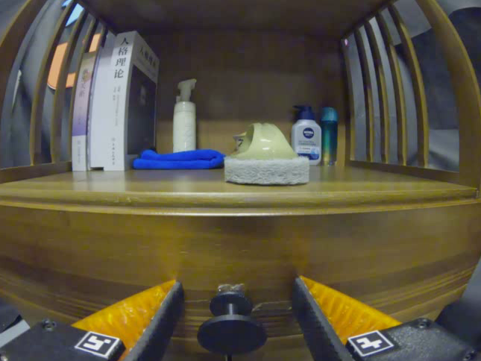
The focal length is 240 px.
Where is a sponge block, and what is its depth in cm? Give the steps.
Location: (287, 170)
Endpoints: (224, 170), (309, 170)
Size in the image = 309 - 224 = 85 px
Physical size ≈ 6.5 cm
Distance from the camera = focal length × physical size / size in the image = 240 × 6.5 / 85 = 18.4 cm
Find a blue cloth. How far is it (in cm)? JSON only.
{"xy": [204, 159], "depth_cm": 34.9}
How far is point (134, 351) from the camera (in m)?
0.063
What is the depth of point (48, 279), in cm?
13.7
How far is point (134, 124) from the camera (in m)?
0.355
